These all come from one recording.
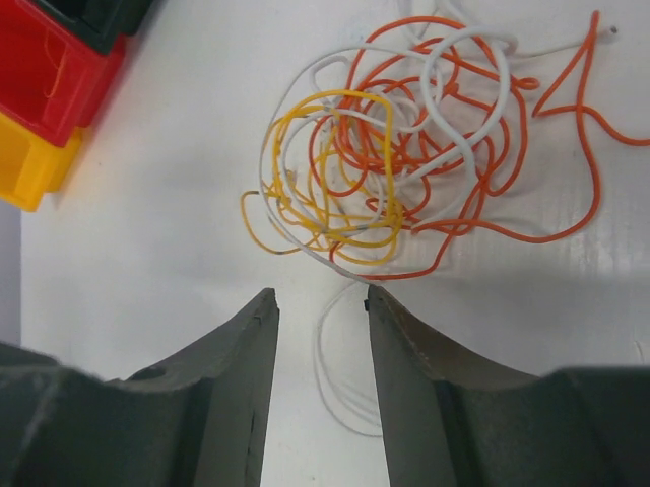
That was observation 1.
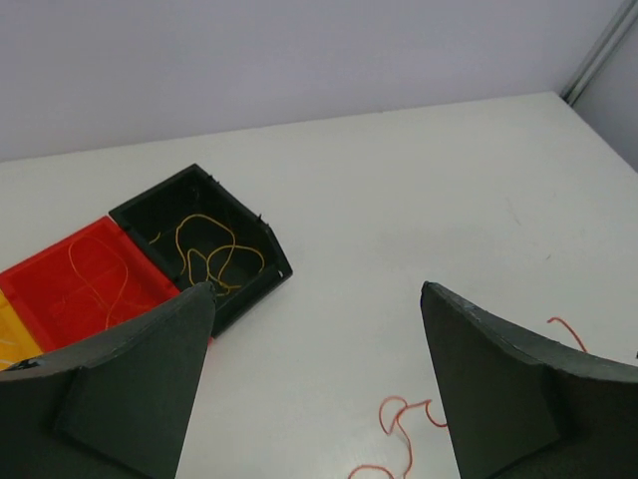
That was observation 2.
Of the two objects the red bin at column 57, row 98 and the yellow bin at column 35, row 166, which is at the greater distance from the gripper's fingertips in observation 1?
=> the yellow bin
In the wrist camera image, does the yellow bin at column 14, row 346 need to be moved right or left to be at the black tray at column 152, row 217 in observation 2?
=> right
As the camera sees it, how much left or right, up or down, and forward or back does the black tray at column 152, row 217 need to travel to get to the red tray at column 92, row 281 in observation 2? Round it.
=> left: 2 inches, down: 3 inches and back: 2 inches
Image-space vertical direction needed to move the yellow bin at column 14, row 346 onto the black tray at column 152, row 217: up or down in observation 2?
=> up
